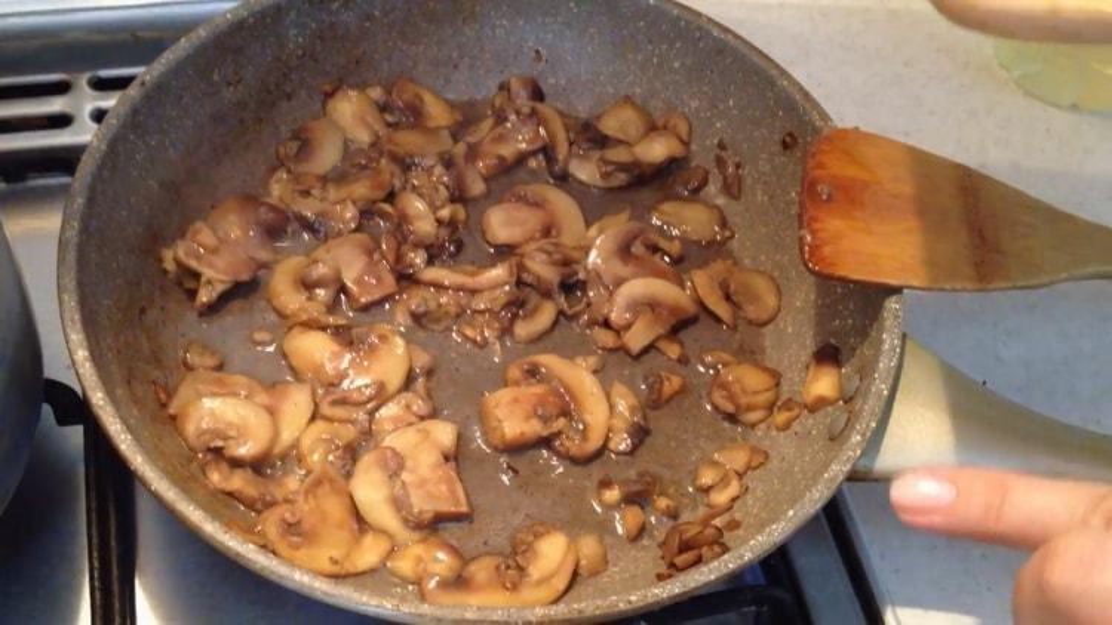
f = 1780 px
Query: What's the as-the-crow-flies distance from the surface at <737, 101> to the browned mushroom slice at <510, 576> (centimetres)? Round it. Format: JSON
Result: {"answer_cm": 19}
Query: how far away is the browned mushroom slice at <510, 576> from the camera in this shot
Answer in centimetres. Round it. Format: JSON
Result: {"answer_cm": 51}
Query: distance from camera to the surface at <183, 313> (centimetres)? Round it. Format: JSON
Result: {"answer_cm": 56}
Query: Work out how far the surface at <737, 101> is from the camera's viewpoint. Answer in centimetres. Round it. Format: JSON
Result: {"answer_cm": 60}
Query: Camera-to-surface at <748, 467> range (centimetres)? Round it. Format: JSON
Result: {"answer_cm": 55}
